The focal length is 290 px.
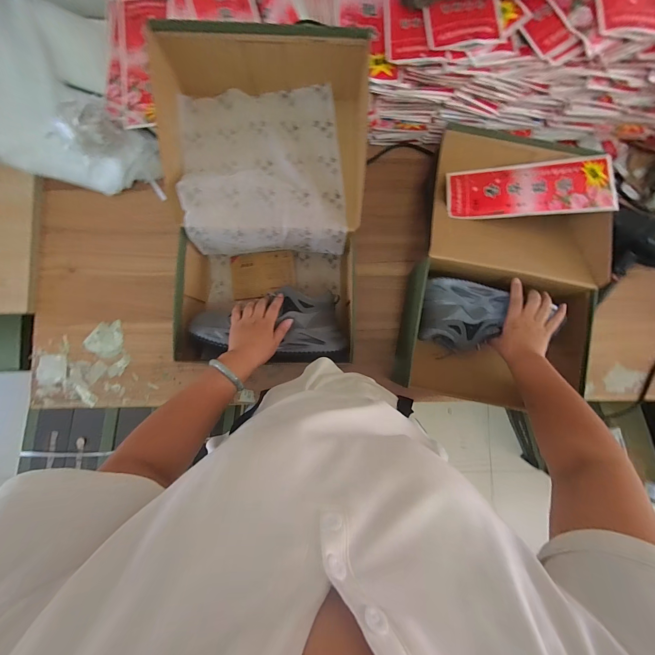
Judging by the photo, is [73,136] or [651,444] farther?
[651,444]

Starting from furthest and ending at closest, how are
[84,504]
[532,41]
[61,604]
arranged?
[532,41], [84,504], [61,604]

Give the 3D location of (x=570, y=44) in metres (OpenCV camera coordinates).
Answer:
(0.398, -0.462, 0.482)

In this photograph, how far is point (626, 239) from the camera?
0.64 m

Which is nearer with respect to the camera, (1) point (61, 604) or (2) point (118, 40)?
(1) point (61, 604)

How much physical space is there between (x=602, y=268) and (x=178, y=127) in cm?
82.0

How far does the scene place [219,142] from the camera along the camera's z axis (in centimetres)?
55.1

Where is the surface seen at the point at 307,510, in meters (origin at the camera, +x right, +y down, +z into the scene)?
(-0.013, 0.121, 0.195)

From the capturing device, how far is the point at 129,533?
192 millimetres

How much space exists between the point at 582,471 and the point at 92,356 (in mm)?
855

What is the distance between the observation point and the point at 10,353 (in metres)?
0.88

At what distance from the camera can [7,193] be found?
33.59 inches

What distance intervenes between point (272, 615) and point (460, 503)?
148 mm

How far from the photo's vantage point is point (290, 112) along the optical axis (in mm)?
550

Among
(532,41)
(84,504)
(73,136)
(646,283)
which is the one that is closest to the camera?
(84,504)

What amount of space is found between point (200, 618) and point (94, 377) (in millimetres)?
665

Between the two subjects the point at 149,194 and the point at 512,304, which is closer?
the point at 512,304

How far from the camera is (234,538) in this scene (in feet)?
0.58

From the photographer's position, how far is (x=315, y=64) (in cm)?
47.5

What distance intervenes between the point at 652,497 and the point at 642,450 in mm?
518

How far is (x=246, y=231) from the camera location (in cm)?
54.0

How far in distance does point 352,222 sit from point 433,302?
8.70 inches

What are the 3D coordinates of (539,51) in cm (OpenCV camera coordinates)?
(34.4, -44.9, 47.9)
